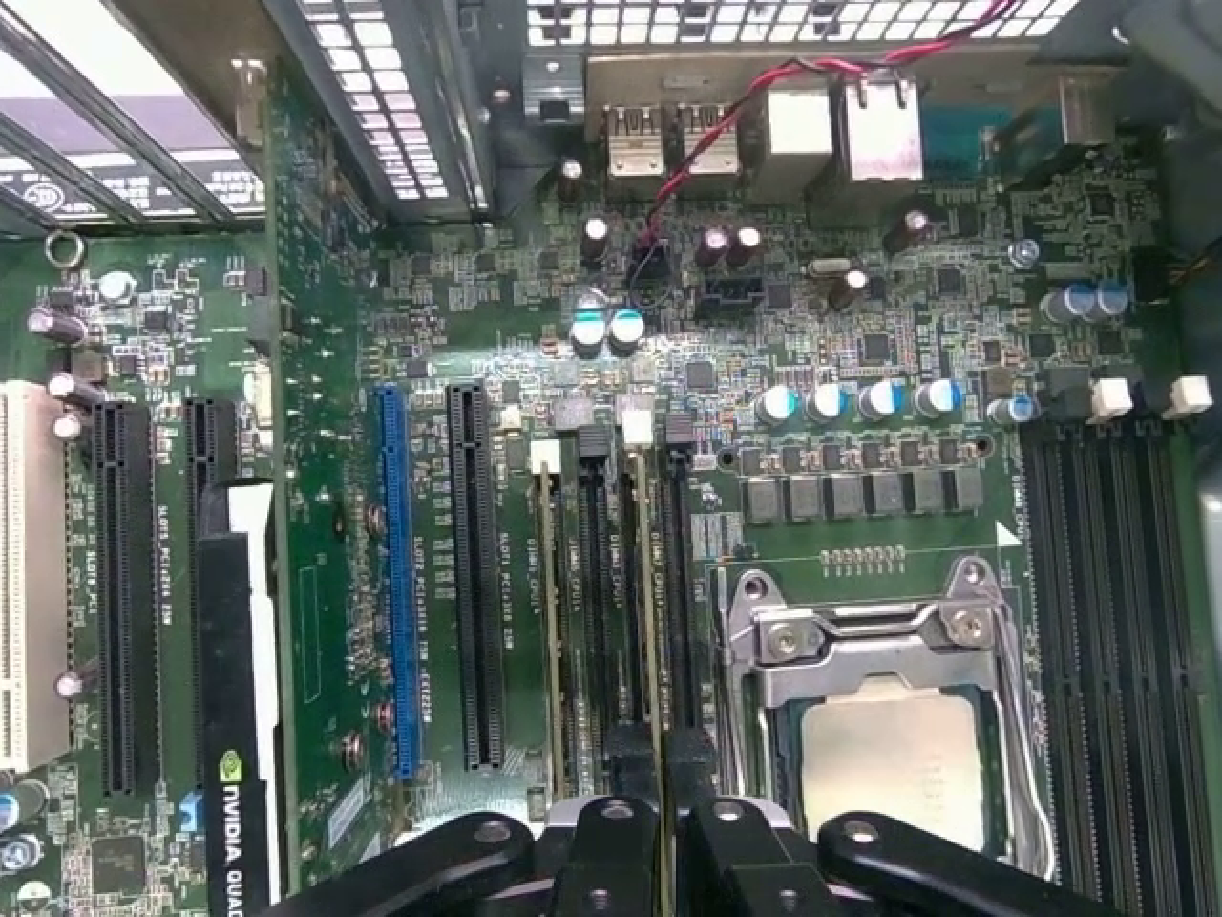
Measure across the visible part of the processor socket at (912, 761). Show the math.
Actual size ≈ 4.3 cm
Edge pixels: (803, 758), (981, 764)
Size in pixels = √((981 - 803)² + (764 - 758)²) = 178 px
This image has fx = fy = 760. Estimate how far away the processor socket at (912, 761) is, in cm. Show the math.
Depth = focal length × actual size / size in pixels = 760 × 4.3 / 178 = 18.4 cm
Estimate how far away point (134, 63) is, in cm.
12.0
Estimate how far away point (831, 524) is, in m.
0.19
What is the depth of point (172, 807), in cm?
17.6
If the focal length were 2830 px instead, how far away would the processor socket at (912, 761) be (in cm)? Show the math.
Depth = focal length × actual size / size in pixels = 2830 × 4.3 / 178 = 68.4 cm
